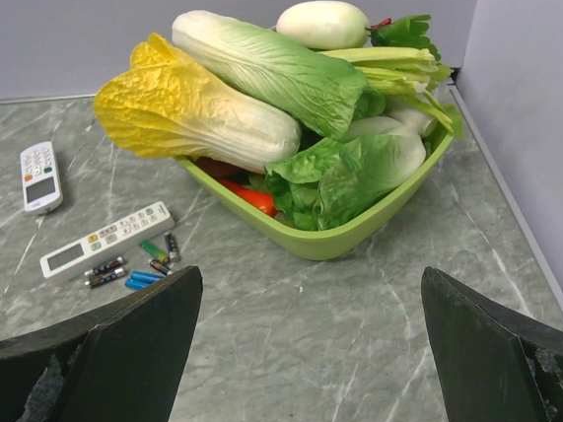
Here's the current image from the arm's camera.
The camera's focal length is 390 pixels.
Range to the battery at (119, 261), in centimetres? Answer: Roughly 45.0 centimetres from the viewpoint.
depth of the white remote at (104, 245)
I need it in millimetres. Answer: I'd say 448 millimetres.
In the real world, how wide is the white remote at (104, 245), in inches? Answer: It measures about 1.5 inches.
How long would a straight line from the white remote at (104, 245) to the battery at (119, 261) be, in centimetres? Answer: Roughly 2.6 centimetres in a straight line.
